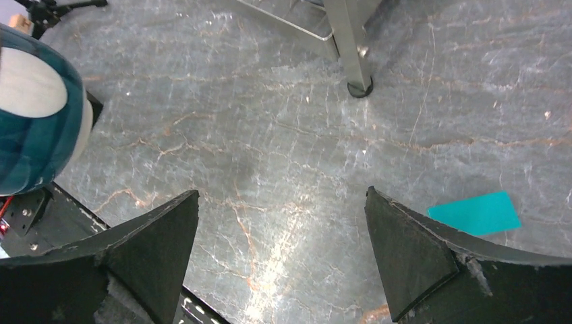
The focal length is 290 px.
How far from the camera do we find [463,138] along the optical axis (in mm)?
231

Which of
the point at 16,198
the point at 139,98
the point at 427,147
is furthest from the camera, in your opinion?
the point at 16,198

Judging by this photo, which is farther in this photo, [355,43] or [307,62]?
[307,62]

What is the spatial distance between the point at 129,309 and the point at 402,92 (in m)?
0.253

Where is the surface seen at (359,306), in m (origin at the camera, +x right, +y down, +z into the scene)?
(0.059, 0.114, 0.230)

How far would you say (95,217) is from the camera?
372 mm

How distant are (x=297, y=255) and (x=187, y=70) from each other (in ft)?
0.872

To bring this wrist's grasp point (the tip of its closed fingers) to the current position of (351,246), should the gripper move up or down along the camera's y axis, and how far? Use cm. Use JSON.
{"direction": "down", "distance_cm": 5.3}

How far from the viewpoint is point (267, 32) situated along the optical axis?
33.5 cm

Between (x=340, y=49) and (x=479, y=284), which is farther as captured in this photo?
(x=340, y=49)

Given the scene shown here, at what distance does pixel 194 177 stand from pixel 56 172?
13.8 centimetres

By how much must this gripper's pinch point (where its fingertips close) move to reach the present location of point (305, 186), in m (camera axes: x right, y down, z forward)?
(0.021, 0.005, 0.122)

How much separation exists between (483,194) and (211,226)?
0.243m

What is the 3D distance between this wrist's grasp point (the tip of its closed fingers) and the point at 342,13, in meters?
0.121

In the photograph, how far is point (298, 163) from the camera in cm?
28.0

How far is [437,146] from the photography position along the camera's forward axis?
0.777 ft

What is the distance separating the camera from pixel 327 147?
0.273 metres

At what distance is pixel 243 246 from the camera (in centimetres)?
28.1

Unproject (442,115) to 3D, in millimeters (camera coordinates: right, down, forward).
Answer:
(131, -39, 241)

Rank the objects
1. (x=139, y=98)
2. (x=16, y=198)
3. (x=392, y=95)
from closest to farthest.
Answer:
1. (x=392, y=95)
2. (x=139, y=98)
3. (x=16, y=198)

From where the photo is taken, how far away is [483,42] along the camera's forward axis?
242mm

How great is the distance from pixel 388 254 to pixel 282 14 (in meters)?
0.302

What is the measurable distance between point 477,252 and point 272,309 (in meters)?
0.221

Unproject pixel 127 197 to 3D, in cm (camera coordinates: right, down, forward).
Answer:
(-19.3, 4.2, 35.6)

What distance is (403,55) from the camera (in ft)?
0.874

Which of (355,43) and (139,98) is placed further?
(139,98)

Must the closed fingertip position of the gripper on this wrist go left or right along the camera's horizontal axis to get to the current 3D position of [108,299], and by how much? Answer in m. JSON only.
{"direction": "left", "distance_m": 0.043}
